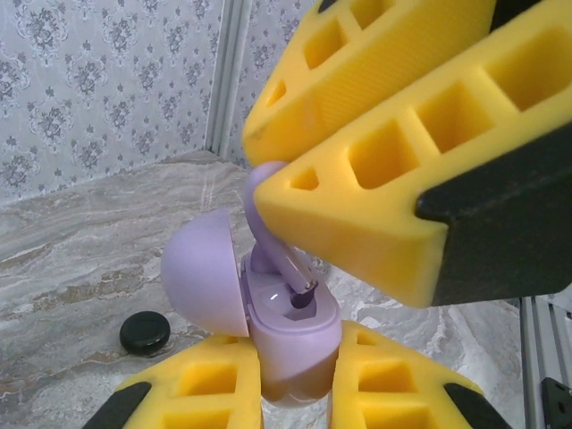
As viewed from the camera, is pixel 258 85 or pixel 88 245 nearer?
pixel 88 245

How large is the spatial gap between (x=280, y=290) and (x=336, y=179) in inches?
1.47

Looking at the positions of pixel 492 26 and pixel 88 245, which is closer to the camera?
pixel 492 26

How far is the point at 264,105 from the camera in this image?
7.9cm

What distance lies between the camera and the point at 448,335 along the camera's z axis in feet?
1.609

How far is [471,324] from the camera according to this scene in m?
0.523

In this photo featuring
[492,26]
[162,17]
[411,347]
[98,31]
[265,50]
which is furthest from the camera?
[265,50]

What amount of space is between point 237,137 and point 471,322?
2.045 ft

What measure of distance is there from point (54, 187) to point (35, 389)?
1.214 ft

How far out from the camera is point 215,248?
77 millimetres

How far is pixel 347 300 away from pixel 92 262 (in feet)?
1.125

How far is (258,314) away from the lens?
0.079 meters

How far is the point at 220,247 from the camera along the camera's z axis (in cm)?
7.7

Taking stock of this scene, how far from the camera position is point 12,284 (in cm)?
38.5

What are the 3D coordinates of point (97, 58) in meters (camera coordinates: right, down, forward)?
(-0.299, -0.243, 0.539)

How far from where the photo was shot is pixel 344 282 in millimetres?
533

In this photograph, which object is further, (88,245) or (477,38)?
(88,245)

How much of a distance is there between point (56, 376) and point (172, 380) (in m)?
0.334

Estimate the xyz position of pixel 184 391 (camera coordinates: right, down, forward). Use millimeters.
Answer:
(-21, 35, 69)

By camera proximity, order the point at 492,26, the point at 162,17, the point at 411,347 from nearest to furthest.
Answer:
1. the point at 492,26
2. the point at 411,347
3. the point at 162,17

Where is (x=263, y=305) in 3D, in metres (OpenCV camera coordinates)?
(-0.006, 0.021, 0.082)

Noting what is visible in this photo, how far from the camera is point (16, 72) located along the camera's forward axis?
455 millimetres

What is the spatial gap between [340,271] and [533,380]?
0.957 feet
